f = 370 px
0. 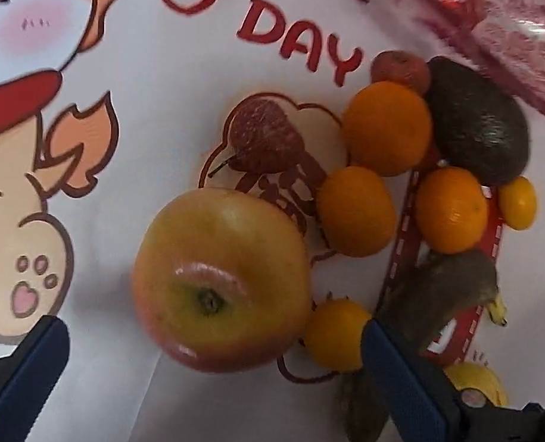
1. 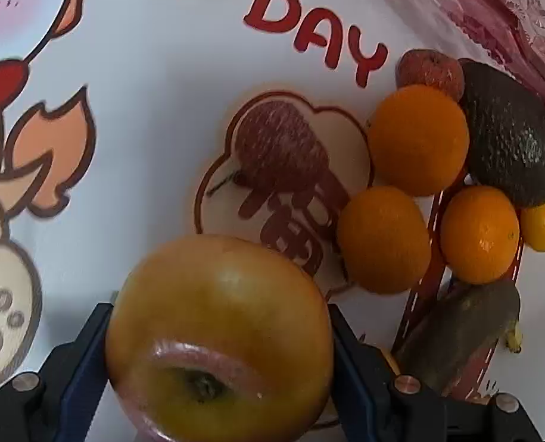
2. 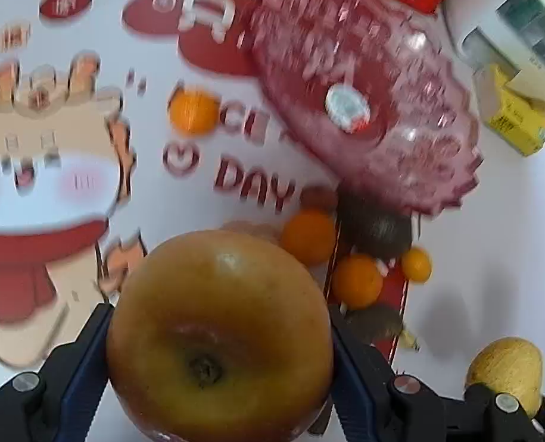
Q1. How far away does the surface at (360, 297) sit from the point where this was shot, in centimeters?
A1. around 29.0 cm

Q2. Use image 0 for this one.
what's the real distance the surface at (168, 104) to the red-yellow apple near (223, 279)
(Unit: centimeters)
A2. around 9.3 cm

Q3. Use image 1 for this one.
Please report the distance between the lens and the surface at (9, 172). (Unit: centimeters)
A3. around 10.5 cm

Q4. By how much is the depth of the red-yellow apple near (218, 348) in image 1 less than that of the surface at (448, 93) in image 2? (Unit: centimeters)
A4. 30.1 cm

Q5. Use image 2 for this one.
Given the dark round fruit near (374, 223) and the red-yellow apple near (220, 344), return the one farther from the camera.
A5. the dark round fruit

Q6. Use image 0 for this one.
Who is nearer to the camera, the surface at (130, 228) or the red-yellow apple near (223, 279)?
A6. the red-yellow apple near (223, 279)

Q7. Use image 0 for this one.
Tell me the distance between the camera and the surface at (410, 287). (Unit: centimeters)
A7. around 17.4 cm

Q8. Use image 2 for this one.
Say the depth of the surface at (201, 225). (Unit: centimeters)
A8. around 28.4 cm

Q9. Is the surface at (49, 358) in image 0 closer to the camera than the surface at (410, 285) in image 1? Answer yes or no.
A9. yes

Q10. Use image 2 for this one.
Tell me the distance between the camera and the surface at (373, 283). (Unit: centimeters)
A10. around 29.2 cm

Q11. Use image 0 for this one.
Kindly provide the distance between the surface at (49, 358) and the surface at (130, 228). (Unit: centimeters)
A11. around 7.3 cm

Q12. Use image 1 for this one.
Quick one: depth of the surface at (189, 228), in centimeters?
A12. around 12.8 cm

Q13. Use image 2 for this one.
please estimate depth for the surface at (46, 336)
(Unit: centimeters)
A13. around 21.9 cm

